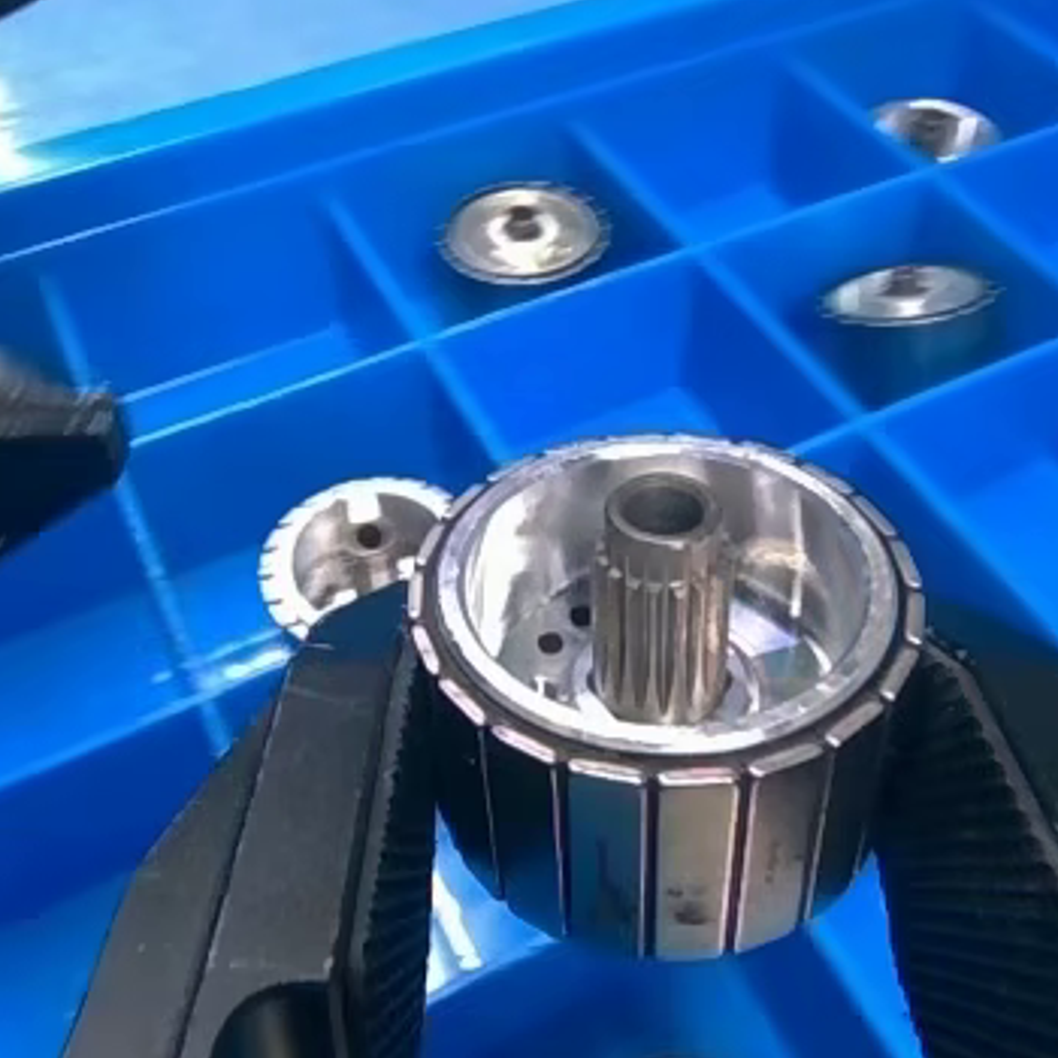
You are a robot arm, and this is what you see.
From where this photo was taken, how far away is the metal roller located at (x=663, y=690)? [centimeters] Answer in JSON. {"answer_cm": 8.0}
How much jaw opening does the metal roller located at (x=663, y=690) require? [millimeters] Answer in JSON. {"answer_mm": 31}
